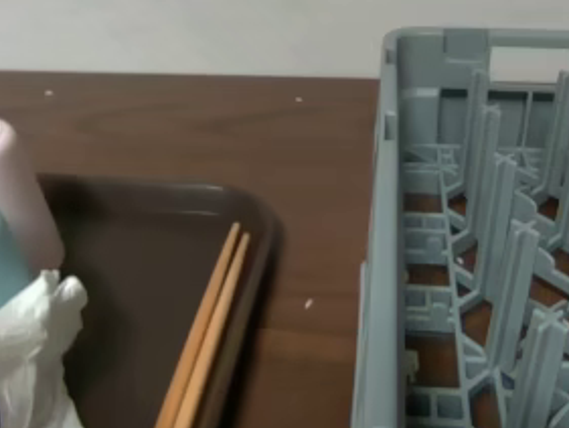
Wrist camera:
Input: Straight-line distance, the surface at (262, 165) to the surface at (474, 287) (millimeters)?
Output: roughly 192 mm
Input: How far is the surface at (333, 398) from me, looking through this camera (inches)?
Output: roughly 11.9 in
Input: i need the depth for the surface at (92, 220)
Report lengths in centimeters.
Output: roughly 42.6 cm
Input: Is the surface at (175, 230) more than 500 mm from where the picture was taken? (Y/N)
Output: N
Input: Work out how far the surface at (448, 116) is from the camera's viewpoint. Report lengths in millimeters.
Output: roughly 440 mm
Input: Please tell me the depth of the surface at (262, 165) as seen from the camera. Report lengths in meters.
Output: roughly 0.476 m
